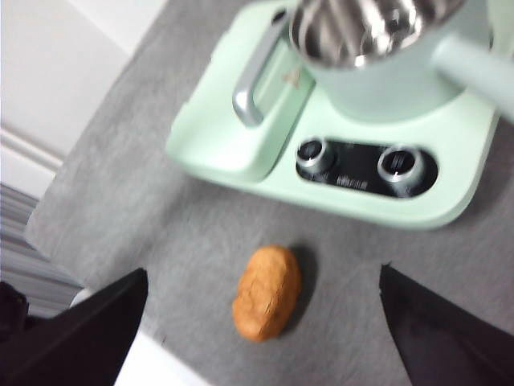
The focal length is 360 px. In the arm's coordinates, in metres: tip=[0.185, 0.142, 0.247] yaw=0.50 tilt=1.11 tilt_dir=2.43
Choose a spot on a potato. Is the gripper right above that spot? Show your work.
Potato: at (267, 293)
Going straight down, the gripper lands at: (437, 375)
Gap right in the picture ~ -0.119 m
Gap up in the picture ~ 0.072 m
Picture right, in the arm's axes = (cos(yaw), sin(yaw)) = (cos(0.50), sin(0.50)) = (0.878, 0.479)
Picture up, in the arm's axes = (-sin(yaw), cos(yaw)) = (-0.479, 0.878)
Move = gap right * picture right + gap up * picture up = -0.119 * (0.878, 0.479) + 0.072 * (-0.479, 0.878) = (-0.139, 0.006) m
Goal = tip + move = (0.185, 0.142) + (-0.139, 0.006) = (0.046, 0.148) m
Distance to move = sqrt((-0.139)**2 + 0.006**2) = 0.139 m
Lined up (within 0.02 m)? 0.139 >= 0.02, so no
